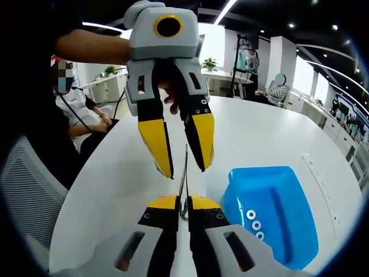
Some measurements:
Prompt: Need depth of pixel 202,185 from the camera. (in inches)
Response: I'd say 7.4 inches.

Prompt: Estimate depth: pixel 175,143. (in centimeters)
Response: Looks like 27.2 centimeters.

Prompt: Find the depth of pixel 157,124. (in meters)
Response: Maybe 0.096 meters.

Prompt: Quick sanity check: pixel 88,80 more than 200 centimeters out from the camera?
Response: yes

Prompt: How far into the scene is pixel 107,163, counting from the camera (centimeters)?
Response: Approximately 21.1 centimeters.

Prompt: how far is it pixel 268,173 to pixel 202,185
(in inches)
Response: It's about 4.3 inches.

